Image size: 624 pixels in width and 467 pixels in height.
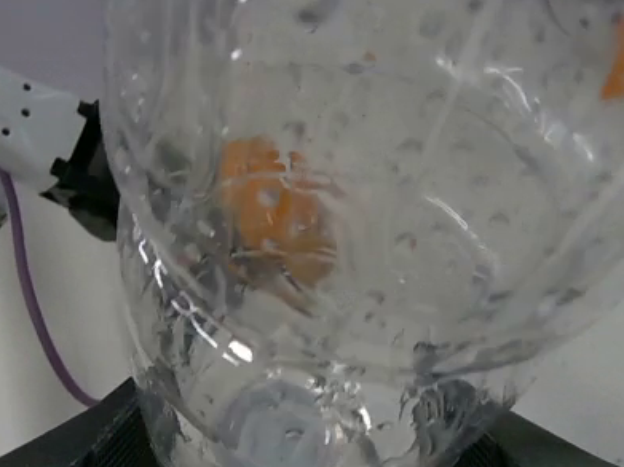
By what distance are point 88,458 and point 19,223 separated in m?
0.720

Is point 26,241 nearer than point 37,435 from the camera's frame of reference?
No

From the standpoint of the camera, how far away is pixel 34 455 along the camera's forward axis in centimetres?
8.3

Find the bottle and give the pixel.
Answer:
(307,169)

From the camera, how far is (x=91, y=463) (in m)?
0.079

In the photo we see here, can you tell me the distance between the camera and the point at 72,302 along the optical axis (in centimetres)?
61.9

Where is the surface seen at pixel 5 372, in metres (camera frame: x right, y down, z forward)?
(-0.315, 0.143, 0.630)

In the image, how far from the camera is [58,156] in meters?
0.418

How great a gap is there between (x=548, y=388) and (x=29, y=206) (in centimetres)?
63.8

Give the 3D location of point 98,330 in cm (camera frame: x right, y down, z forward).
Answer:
(-19.9, 9.1, 57.6)

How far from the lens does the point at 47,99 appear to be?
423 mm

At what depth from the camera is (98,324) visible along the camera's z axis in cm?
58.0

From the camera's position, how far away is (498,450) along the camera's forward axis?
83 mm

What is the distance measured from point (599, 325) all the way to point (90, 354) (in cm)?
43.0

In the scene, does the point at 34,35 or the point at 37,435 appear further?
the point at 34,35

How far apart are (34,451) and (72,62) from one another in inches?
28.04

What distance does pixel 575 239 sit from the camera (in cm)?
24.4
